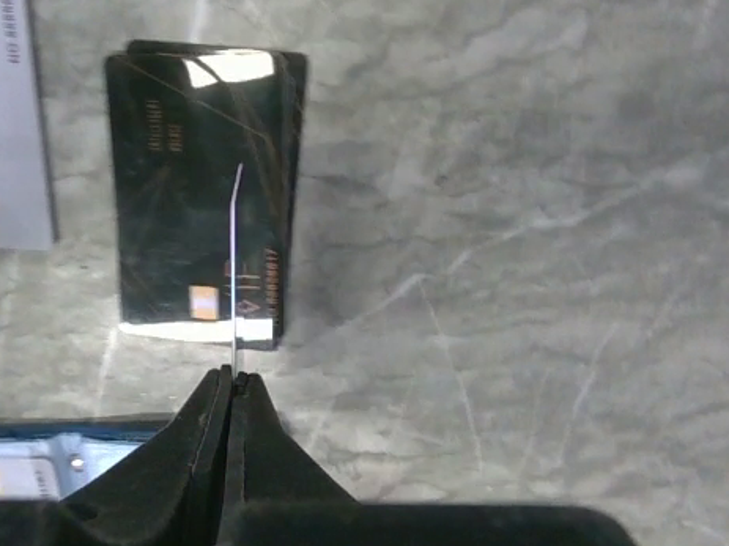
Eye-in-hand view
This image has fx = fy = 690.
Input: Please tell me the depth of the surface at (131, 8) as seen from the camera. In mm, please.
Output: In camera coordinates, the surface at (131, 8) has a depth of 188 mm.
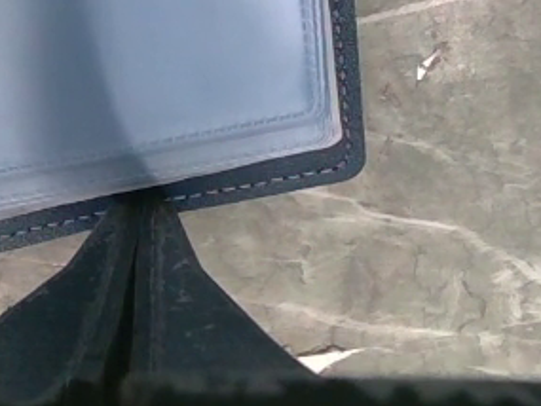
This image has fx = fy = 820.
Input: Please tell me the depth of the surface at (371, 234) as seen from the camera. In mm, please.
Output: In camera coordinates, the surface at (371, 234) has a depth of 164 mm.
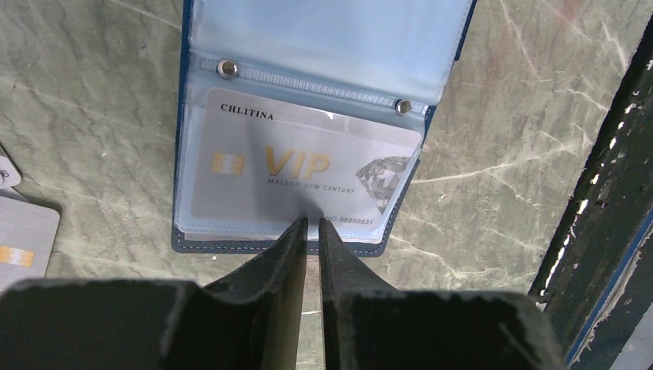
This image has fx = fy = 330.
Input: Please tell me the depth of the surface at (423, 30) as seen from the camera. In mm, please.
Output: In camera coordinates, the surface at (423, 30) has a depth of 123 mm.
